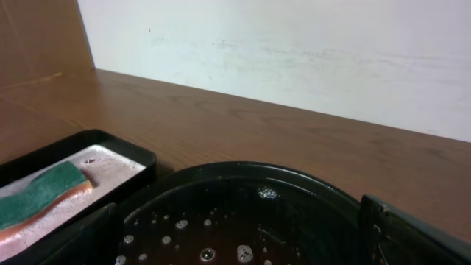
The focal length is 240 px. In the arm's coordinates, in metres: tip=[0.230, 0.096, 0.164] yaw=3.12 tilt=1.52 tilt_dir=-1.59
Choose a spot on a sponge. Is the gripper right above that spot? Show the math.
Sponge: pixel (62, 181)
Going straight down, the gripper lands: below the image
Error right in the image ≈ -0.239 m
Error up in the image ≈ 0.191 m
Image right, in the arm's axes = (cos(yaw), sin(yaw)) = (cos(3.12), sin(3.12)) = (-1.000, 0.022)
Image up, in the arm's axes = (-sin(yaw), cos(yaw)) = (-0.022, -1.000)
Move = error right × image right + error up × image up = -0.239 × (-1.000, 0.022) + 0.191 × (-0.022, -1.000) = (0.235, -0.196) m
Goal = tip + move = (0.230, 0.096) + (0.235, -0.196) = (0.465, -0.100) m
Length of the move = √(0.235² + (-0.196)²) = 0.306 m
Lined up (within 0.02 m)? 0.306 ≥ 0.02, so no
